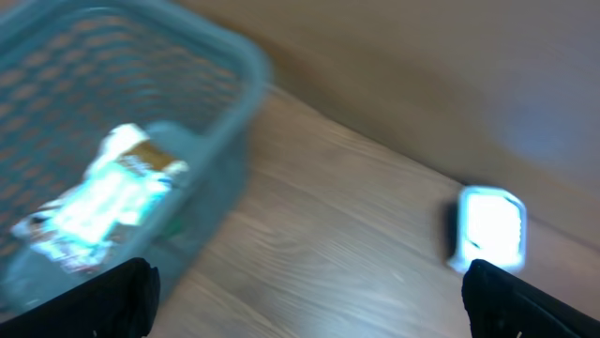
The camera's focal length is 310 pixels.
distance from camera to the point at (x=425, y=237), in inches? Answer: Looks like 21.2 inches.
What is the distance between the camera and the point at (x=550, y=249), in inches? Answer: The point at (x=550, y=249) sits about 21.2 inches away.
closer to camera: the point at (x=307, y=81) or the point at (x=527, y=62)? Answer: The point at (x=527, y=62) is nearer the lens.
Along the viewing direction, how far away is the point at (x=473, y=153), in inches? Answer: It's about 20.1 inches away.
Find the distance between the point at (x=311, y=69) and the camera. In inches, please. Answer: Maybe 22.2 inches.
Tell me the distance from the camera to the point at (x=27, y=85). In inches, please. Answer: Roughly 14.4 inches from the viewpoint.
